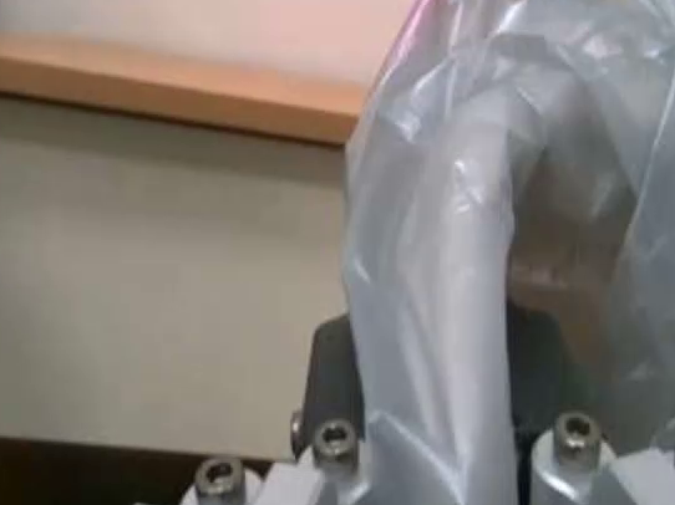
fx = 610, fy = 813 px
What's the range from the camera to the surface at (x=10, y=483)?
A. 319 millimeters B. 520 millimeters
B
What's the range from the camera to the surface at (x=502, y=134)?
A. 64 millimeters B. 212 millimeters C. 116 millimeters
C
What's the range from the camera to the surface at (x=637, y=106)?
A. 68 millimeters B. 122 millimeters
B
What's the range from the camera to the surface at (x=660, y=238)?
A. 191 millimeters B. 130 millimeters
B
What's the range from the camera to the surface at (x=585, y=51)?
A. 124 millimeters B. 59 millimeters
A
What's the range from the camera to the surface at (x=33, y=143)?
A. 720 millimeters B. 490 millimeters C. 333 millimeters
C
